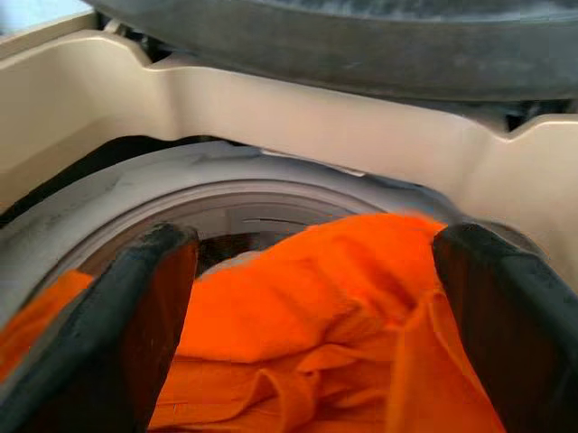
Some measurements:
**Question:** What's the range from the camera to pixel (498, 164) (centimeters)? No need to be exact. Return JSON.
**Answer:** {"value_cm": 27}

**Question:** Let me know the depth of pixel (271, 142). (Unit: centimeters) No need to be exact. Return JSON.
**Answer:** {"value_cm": 34}

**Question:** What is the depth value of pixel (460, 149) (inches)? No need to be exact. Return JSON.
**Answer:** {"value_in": 11}

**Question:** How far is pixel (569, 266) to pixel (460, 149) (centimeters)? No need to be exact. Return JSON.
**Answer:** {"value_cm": 11}

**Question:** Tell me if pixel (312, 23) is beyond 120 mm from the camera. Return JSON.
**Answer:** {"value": true}

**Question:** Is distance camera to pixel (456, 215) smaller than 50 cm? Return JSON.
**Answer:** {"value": true}

